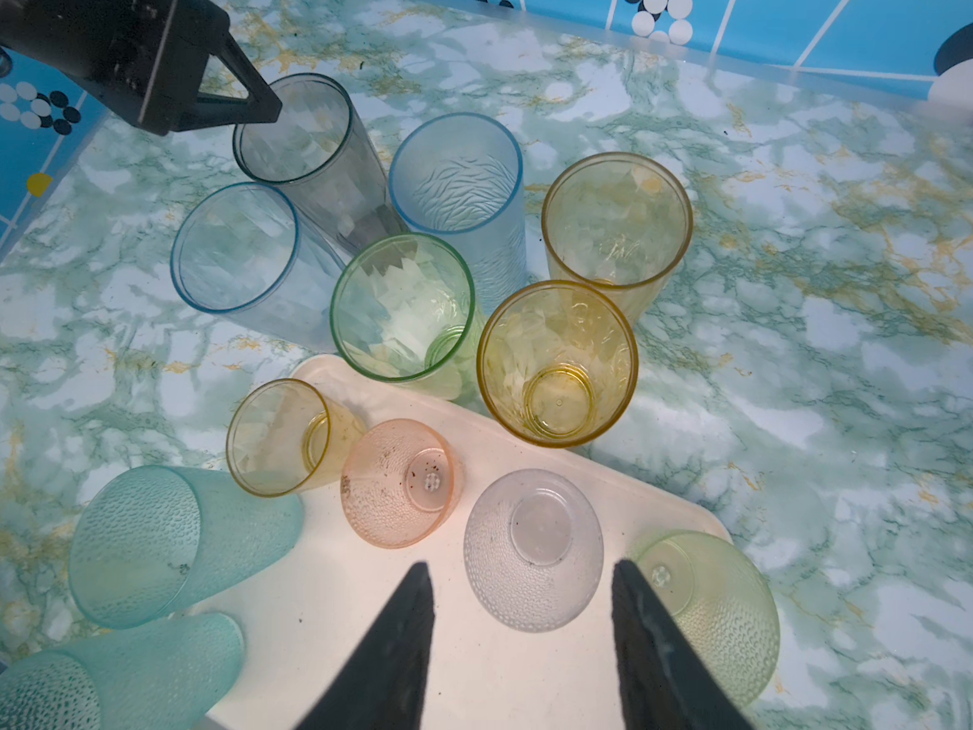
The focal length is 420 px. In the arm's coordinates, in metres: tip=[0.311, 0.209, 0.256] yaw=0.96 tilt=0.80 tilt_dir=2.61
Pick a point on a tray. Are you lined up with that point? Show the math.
Tray: pixel (505, 679)
Going straight down, the gripper lands at: (537, 532)
Gap right in the picture ≈ -0.029 m
Gap up in the picture ≈ -0.097 m
Picture right, in the arm's axes = (cos(yaw), sin(yaw)) = (cos(0.96), sin(0.96)) = (0.574, 0.819)
Picture up, in the arm's axes = (-sin(yaw), cos(yaw)) = (-0.819, 0.574)
Move = gap right × picture right + gap up × picture up = -0.029 × (0.574, 0.819) + (-0.097) × (-0.819, 0.574) = (0.063, -0.079) m
New position = tip + move = (0.311, 0.209) + (0.063, -0.079) = (0.374, 0.130) m
Length of the move = √(0.063² + (-0.079)²) = 0.101 m
Lined up (within 0.02 m)? 0.101 ≥ 0.02, so no
